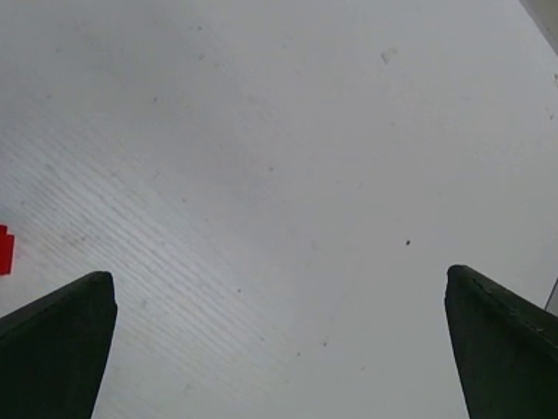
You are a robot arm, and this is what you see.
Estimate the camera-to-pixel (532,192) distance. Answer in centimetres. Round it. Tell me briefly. I'd estimate 52 cm.
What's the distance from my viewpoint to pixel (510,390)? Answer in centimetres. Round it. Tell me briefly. Roughly 10 cm.
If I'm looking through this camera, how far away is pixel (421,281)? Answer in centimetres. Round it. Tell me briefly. Roughly 44 cm.
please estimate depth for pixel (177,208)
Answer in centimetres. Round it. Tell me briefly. It's 35 cm away.
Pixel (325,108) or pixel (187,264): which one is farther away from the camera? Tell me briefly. Pixel (325,108) is more distant.
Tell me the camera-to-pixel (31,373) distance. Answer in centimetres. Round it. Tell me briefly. Maybe 10 cm.
